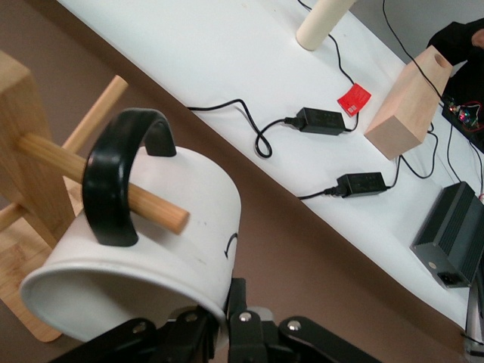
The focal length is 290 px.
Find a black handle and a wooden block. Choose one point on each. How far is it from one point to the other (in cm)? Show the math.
Black handle: at (113, 153), depth ≈ 9.5 cm
Wooden block: at (398, 126), depth ≈ 67.9 cm
Offset across the image ≈ 42.2 cm
Depth offset = 67.9 - 9.5 = 58.4 cm
Straight-line distance = √(offset across the image² + depth offset²) = √(42.2² + 58.4²) = 72.1 cm
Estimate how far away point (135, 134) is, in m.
0.103
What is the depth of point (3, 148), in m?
0.116
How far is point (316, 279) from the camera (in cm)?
50.8
